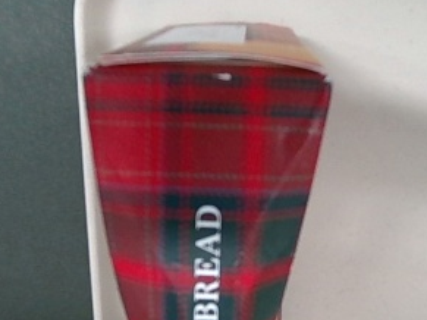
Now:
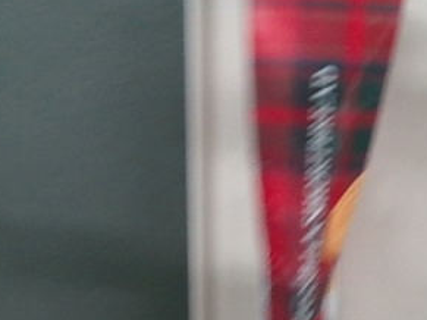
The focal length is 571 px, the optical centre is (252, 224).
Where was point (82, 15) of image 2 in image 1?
out of view
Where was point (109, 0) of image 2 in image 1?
out of view
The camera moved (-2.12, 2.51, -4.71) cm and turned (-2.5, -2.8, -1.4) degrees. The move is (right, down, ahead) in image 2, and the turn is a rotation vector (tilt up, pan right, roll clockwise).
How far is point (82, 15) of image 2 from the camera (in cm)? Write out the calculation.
Same point in image 1: out of view, so can't triangulate
Estimated depth: about 23.8 cm
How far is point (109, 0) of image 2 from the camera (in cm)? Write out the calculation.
Same point in image 1: out of view, so can't triangulate
Estimated depth: about 23.6 cm
